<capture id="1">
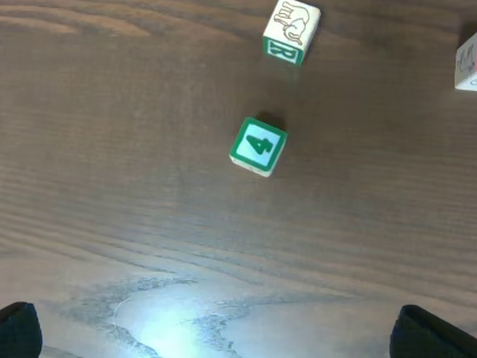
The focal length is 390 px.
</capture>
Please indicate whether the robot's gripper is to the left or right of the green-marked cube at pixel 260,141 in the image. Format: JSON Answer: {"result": "left"}
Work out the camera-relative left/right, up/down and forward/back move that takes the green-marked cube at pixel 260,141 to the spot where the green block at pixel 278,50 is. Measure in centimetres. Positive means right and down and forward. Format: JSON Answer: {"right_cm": 1.5, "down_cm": -6.7, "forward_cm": 1.8}
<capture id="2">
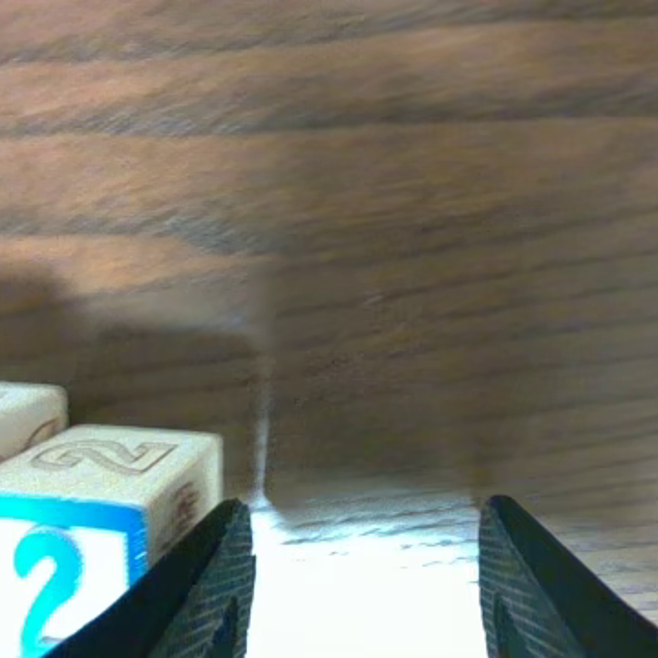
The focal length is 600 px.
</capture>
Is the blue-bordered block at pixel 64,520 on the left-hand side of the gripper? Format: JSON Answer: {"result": true}
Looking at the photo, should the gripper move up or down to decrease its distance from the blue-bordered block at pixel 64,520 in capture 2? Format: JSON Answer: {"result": "up"}
